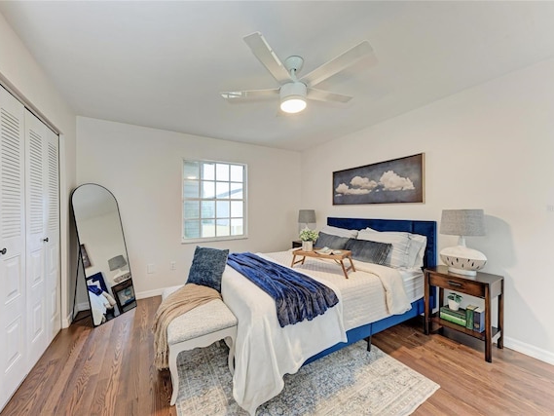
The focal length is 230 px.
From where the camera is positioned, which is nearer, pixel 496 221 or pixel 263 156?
pixel 496 221

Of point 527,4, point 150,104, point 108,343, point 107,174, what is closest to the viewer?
point 527,4

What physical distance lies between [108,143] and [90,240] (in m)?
1.32

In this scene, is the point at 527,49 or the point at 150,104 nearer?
the point at 527,49

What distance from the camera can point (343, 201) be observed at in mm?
3883

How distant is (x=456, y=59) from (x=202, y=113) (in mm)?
2564

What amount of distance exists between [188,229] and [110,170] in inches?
53.8

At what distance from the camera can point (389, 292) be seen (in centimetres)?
220

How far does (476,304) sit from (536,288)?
509 mm

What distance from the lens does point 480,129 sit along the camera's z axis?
2.42 m

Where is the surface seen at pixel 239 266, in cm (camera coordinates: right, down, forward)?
(-40, 61, 242)

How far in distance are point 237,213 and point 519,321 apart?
145 inches

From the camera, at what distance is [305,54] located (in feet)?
5.95

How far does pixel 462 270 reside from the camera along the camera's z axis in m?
2.30

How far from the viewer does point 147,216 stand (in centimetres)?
338

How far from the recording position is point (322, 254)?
241cm

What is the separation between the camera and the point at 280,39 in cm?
166

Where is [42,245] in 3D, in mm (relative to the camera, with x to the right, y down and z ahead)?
(-2092, 338, 2010)

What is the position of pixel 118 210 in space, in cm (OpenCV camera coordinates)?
(-218, 4, 313)

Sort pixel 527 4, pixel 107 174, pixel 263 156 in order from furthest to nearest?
1. pixel 263 156
2. pixel 107 174
3. pixel 527 4

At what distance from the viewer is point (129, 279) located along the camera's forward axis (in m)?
3.07

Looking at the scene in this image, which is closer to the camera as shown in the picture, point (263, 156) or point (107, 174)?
point (107, 174)

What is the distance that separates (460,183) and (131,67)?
339cm
